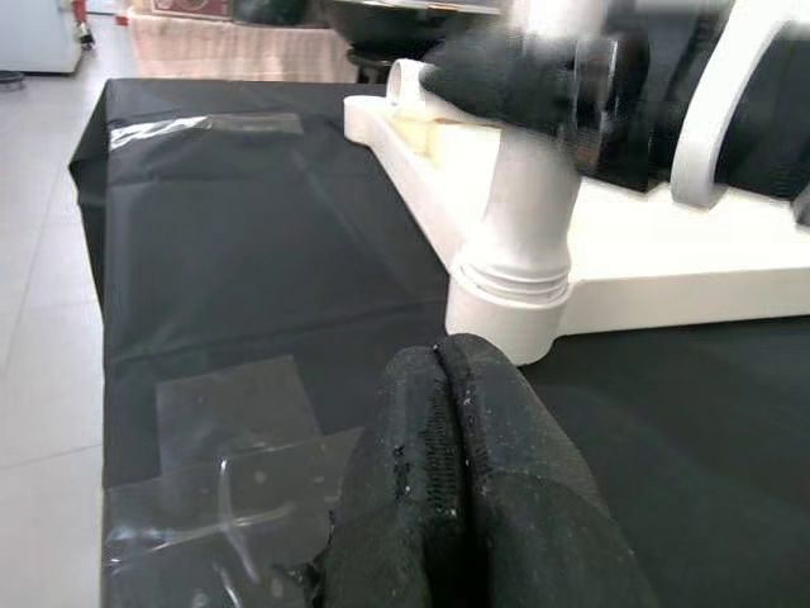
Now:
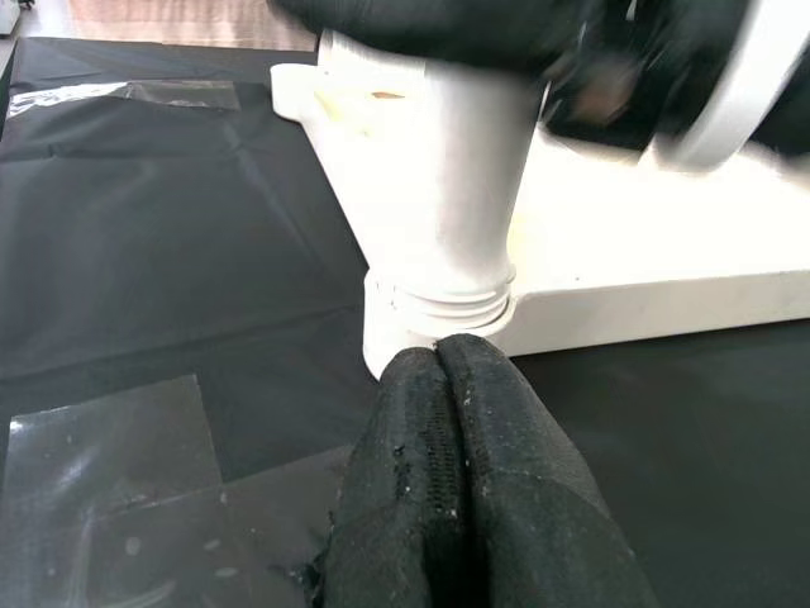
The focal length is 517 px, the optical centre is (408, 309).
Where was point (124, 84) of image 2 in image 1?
[204, 117]
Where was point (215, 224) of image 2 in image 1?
[293, 235]
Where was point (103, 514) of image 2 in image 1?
[234, 454]
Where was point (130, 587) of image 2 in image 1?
[263, 504]
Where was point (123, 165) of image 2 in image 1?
[210, 186]
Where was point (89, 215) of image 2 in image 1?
[189, 229]
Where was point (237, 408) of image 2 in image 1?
[327, 381]
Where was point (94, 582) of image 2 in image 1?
[236, 499]
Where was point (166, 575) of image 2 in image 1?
[288, 498]
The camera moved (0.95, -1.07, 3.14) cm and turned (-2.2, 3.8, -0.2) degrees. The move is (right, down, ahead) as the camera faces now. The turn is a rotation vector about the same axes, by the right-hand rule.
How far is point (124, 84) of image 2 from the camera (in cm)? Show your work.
Same point in image 1: (204, 117)
Lens distortion: small
With the camera's turn undone = (204, 117) rotated by (2.2, -3.8, 0.2) degrees = (160, 87)
Shift in x = 160 − 124 = 36 px
Pixels from centre = 160 − 408 = -248 px
Depth = (focal length × move right − pixels from centre × move ahead) / shift = (517 × 0.95 − (-248) × 3.14) / 36 = (491.15 − (-778.72)) / 36 = 1269.87 / 36 = 35.3 cm
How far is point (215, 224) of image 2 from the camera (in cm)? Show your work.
Same point in image 1: (293, 235)
Lens distortion: small
With the camera's turn undone = (293, 235) rotated by (2.2, -3.8, 0.2) degrees = (256, 213)
Shift in x = 256 − 215 = 41 px
Pixels from centre = 256 − 408 = -152 px
Depth = (focal length × move right − pixels from centre × move ahead) / shift = (517 × 0.95 − (-152) × 3.14) / 41 = (491.15 − (-477.28)) / 41 = 968.43 / 41 = 23.6 cm
